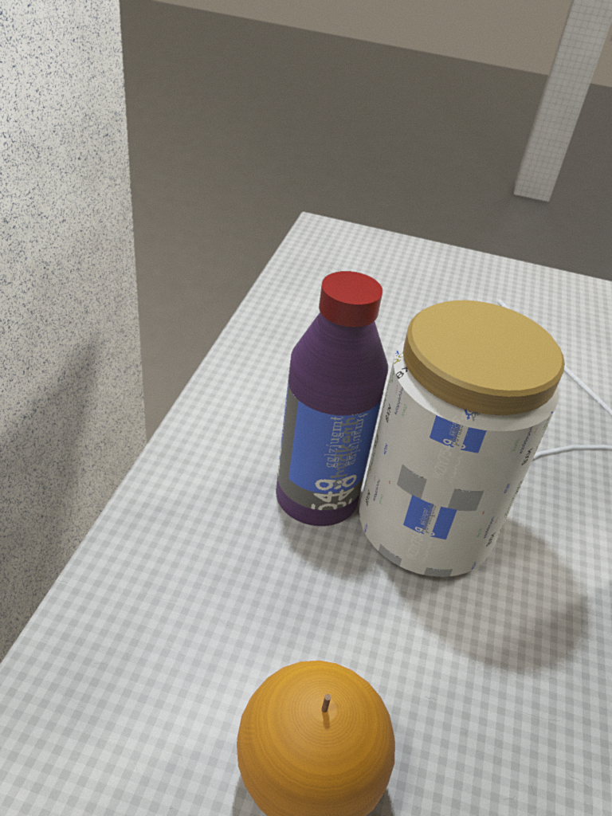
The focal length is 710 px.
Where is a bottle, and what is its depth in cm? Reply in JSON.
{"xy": [332, 402], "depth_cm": 36.0}
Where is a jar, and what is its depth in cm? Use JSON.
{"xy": [457, 434], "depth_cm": 33.0}
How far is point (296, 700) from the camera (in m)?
0.281
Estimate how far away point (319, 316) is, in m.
0.355
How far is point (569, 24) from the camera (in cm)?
251.6
